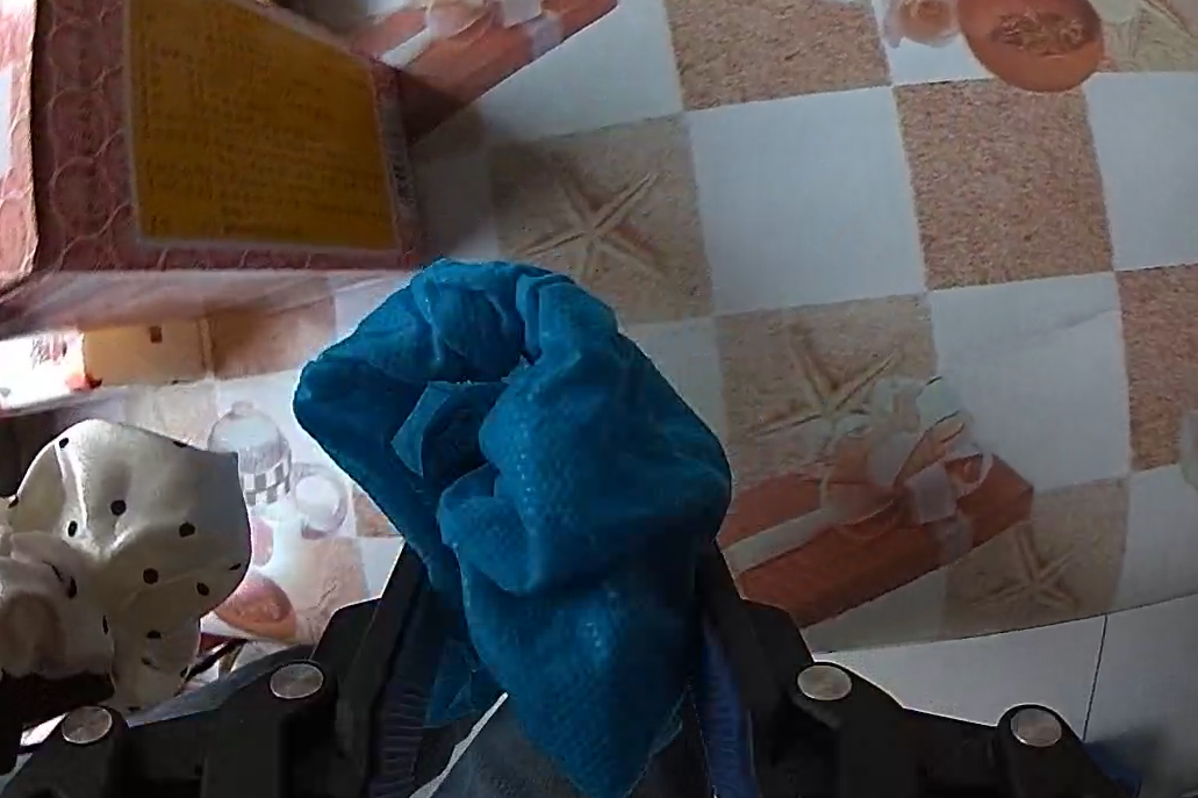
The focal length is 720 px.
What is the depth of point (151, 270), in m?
0.122
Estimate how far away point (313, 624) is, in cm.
26.4
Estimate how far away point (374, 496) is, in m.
0.101
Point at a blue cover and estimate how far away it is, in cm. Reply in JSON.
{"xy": [556, 488], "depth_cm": 8.6}
